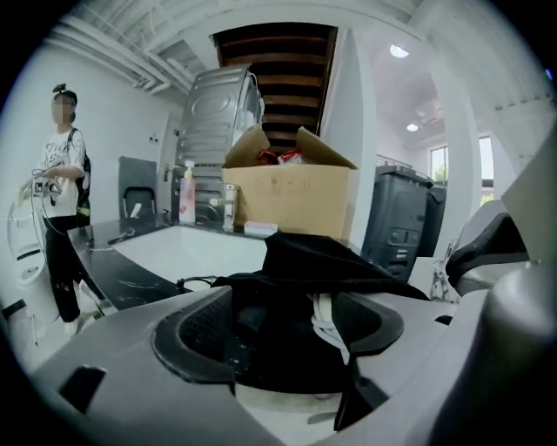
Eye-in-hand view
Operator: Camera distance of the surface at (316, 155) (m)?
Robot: About 0.566 m from the camera.
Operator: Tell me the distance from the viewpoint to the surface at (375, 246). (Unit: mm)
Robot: Roughly 822 mm.
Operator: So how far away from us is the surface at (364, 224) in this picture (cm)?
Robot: The camera is 70.8 cm from the surface at (364, 224).
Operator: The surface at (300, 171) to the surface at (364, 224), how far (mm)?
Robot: I get 528 mm.
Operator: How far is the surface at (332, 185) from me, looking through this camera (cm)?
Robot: Somewhere near 46.0 cm.
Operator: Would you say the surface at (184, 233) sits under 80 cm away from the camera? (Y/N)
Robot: Y
